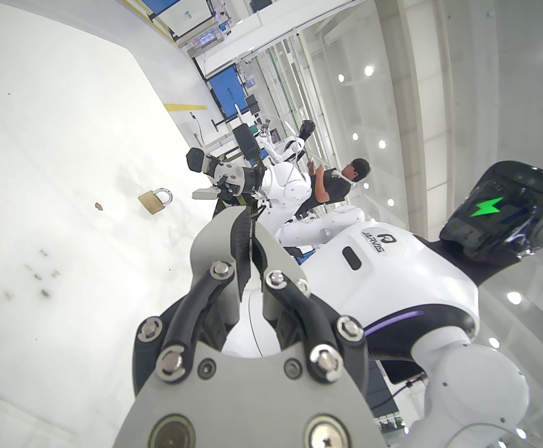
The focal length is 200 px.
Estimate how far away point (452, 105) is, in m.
2.912
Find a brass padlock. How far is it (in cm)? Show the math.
Pixel: (149, 200)
Opposite edges: (152, 191), (161, 209)
Size in the image = sqrt((161 - 152)^2 + (209 - 191)^2) = 20 px
Actual size ≈ 4.1 cm
Distance from the camera = focal length * actual size / size in the image = 200 * 4.1 / 20 = 41.0 cm
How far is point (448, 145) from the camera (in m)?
3.376
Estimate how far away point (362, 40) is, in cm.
371.7
